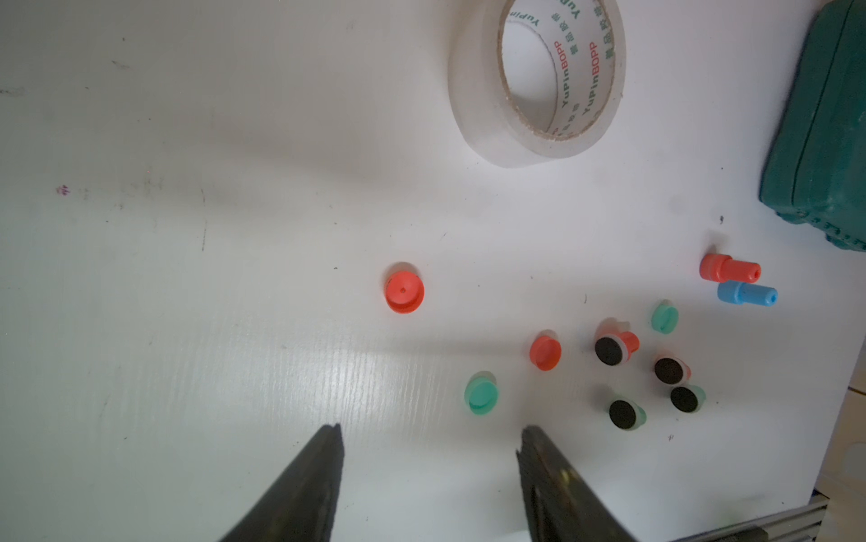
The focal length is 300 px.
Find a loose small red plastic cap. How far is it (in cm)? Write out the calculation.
Position in the image: (404, 290)
Opposite edges: (404, 270), (404, 314)
Apparent span = 314 − 270 = 44 px
Physical span ≈ 2.8 cm
Distance = focal length × physical span ÷ apparent span = 300 × 2.8 ÷ 44 = 19.1 cm
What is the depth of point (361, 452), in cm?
21.3
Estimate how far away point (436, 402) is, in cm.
22.7
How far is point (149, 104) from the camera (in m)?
0.147
